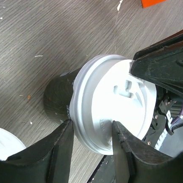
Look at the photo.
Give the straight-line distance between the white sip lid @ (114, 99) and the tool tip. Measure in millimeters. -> 27
